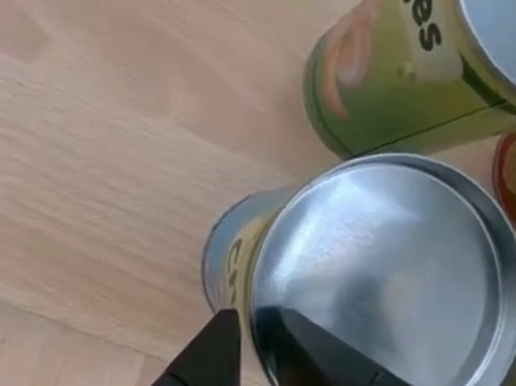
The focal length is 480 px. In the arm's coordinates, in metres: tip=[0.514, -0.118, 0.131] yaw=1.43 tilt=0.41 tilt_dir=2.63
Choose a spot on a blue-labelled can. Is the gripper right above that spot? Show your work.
Blue-labelled can: at (376, 276)
Where the gripper would land: (262, 339)
Offset right in the image ≈ 0.028 m
Offset up in the image ≈ 0.014 m
Image right, in the arm's axes = (cos(yaw), sin(yaw)) = (cos(1.43), sin(1.43)) = (0.140, 0.990)
Image up, in the arm's axes = (-sin(yaw), cos(yaw)) = (-0.990, 0.140)
Move = offset right × image right + offset up × image up = 0.028 × (0.140, 0.990) + 0.014 × (-0.990, 0.140) = (-0.010, 0.030) m
New position = tip + move = (0.514, -0.118) + (-0.010, 0.030) = (0.504, -0.088) m
Length of the move = √((-0.010)² + 0.030²) = 0.032 m
Lined up (within 0.02 m)? 0.032 ≥ 0.02, so no
